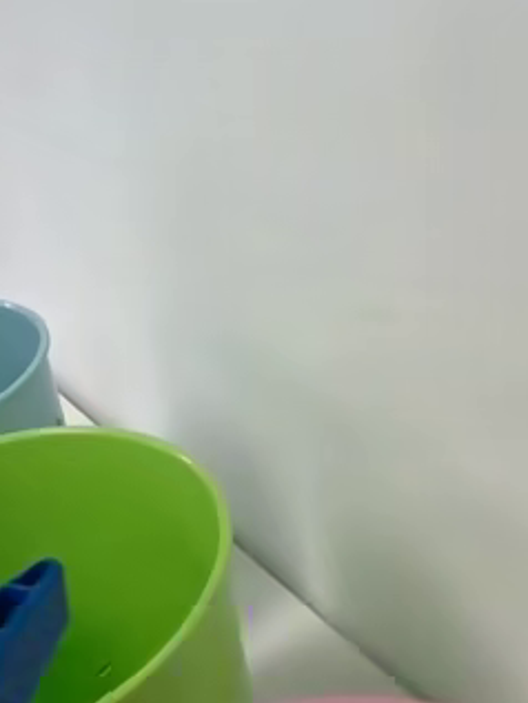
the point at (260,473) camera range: 55.5 cm
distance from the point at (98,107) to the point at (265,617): 34.1 cm
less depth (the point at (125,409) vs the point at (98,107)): The point at (98,107)
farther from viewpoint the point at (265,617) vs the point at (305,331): The point at (265,617)
